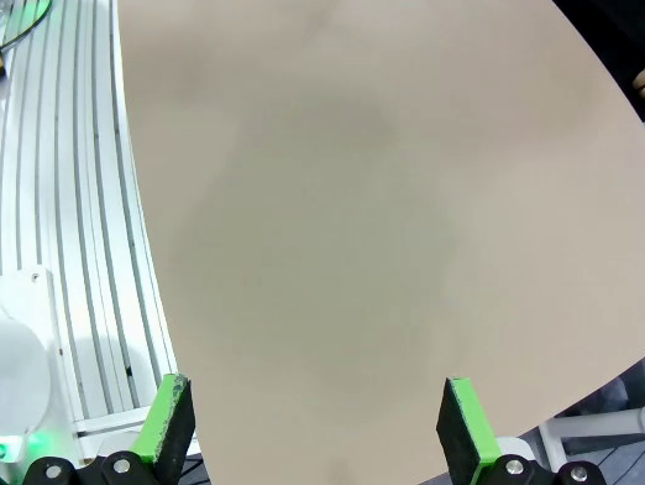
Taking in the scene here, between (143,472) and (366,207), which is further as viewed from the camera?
(366,207)

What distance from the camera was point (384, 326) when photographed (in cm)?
33.2

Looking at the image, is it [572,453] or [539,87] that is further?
[572,453]

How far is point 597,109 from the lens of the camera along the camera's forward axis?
0.46 metres

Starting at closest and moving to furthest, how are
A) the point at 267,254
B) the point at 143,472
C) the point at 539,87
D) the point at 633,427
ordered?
the point at 143,472, the point at 267,254, the point at 539,87, the point at 633,427

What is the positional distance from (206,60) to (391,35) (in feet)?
0.66

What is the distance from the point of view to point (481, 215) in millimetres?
379

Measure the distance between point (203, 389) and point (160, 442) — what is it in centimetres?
21.5

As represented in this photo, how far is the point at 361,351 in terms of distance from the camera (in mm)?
323

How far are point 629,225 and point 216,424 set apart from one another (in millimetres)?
446

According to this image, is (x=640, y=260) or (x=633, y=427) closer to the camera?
(x=640, y=260)

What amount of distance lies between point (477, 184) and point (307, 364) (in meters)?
0.22

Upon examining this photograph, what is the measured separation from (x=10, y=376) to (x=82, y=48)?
510 millimetres

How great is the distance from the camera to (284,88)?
1.333ft

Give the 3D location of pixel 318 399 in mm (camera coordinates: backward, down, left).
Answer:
(-307, 112, 3)

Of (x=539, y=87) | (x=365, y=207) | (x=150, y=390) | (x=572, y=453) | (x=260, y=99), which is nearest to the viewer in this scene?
(x=365, y=207)

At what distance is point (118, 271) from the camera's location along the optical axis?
46.8 cm

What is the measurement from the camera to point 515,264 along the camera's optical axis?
0.37m

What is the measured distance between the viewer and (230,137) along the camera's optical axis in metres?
0.38

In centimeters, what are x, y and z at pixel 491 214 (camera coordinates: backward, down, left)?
(-38.1, -2.6, -15.1)

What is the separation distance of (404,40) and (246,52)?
0.566 ft

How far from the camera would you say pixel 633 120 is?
467 mm

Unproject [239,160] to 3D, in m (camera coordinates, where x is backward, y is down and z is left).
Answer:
(-0.371, -0.070, 0.070)
